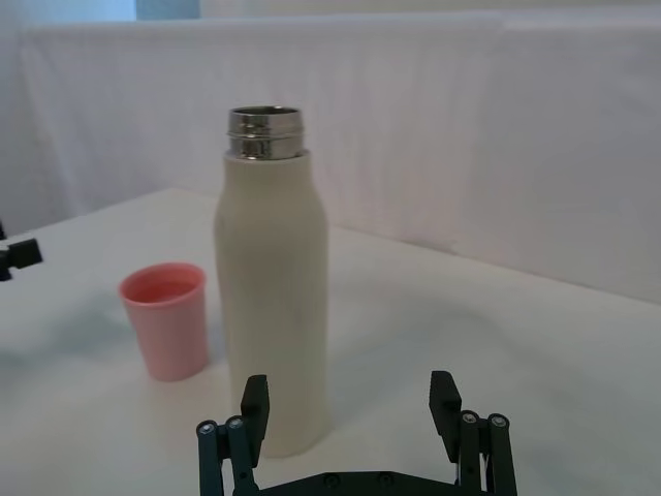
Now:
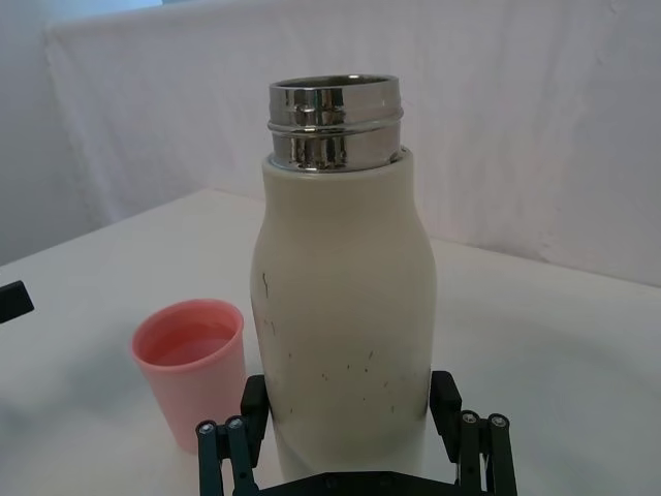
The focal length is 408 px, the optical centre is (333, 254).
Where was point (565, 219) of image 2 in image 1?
[466, 219]
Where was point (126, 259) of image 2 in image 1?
[98, 244]
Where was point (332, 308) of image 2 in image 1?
[259, 234]
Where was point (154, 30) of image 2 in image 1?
[130, 42]
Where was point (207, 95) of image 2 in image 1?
[177, 103]
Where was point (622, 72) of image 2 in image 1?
[500, 109]
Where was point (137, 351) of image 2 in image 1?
[125, 294]
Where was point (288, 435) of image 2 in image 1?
[234, 324]
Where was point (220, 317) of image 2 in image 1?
[187, 276]
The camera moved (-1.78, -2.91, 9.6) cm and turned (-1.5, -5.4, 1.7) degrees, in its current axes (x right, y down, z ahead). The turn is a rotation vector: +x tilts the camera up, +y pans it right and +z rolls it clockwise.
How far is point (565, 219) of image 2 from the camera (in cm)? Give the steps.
Same point in image 1: (466, 219)
Lens distortion: small
Without the rotation = (466, 219) rotated by (1.5, 5.4, -1.7) degrees = (509, 202)
Parallax in x = 509 - 565 = -56 px
Pixels from centre = 509 - 333 = 176 px
Depth = (focal length * move right - pixels from centre * move ahead) / parallax = (408 * (-1.78) - 176 * 9.6) / (-56) = (-726.24 - 1689.6) / (-56) = -2415.84 / (-56) = 43.1 cm
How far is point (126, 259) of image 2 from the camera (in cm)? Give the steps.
Same point in image 1: (98, 244)
Lens distortion: small
Without the rotation = (98, 244) rotated by (1.5, 5.4, -1.7) degrees = (146, 240)
Parallax in x = 146 - 126 = 20 px
Pixels from centre = 146 - 333 = -187 px
Depth = (focal length * move right - pixels from centre * move ahead) / parallax = (408 * (-1.78) - (-187) * 9.6) / 20 = (-726.24 - (-1795.2)) / 20 = 1068.96 / 20 = 53.4 cm
